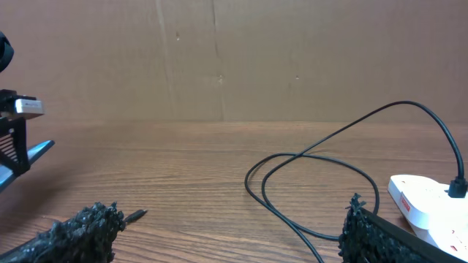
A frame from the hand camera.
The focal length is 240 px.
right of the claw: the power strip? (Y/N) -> Y
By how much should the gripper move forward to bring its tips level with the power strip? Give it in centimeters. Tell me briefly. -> 12.5 cm in the pointing direction.
